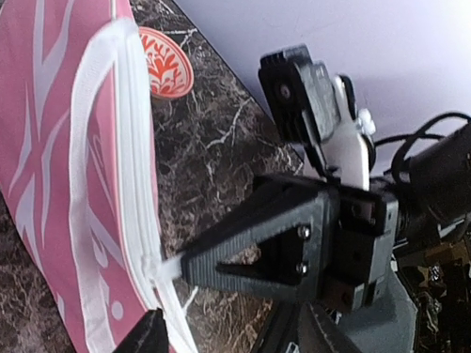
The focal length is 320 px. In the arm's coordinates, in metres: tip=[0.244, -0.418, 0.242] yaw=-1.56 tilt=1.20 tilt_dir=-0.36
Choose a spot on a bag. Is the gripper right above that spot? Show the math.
Bag: pixel (89, 122)
Where the gripper would land: (59, 328)
Gap right in the image ≈ -0.050 m (measured parallel to the ground, though from here the point appears right of the landing spot)
Gap up in the image ≈ 0.084 m
Image right, in the arm's axes = (cos(yaw), sin(yaw)) = (cos(-1.56), sin(-1.56)) = (0.011, -1.000)
Image up, in the arm's axes = (-sin(yaw), cos(yaw)) = (1.000, 0.011)
Move = gap right × image right + gap up × image up = -0.050 × (0.011, -1.000) + 0.084 × (1.000, 0.011) = (0.083, 0.051) m
Target = tip + move = (0.244, -0.418) + (0.083, 0.051) = (0.327, -0.367) m
Distance to move = √(0.083² + 0.051²) = 0.097 m
Lined up (within 0.02 m)? 0.097 ≥ 0.02, so no
